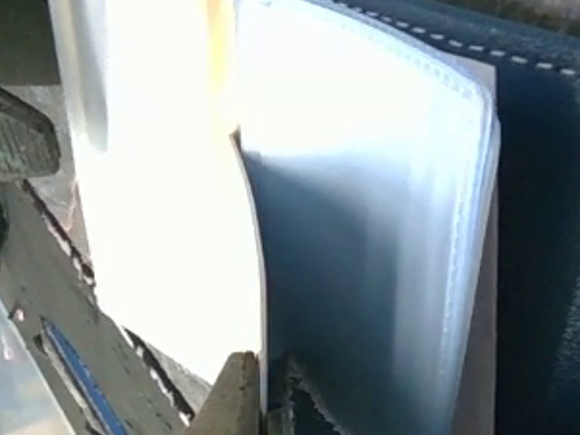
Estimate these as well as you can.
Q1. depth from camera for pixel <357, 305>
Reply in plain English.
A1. In this image, the depth of pixel <357, 305> is roughly 122 millimeters.

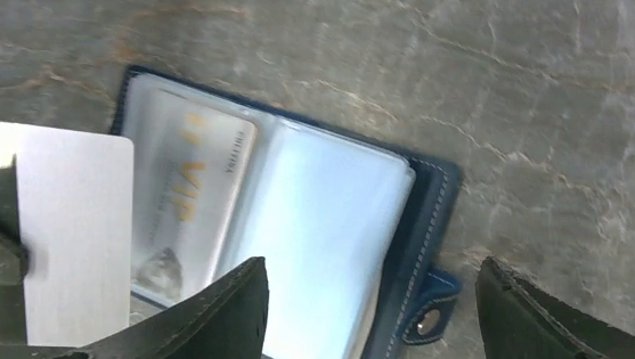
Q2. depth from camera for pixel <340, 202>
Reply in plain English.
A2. In this image, the depth of pixel <340, 202> is roughly 189 millimeters.

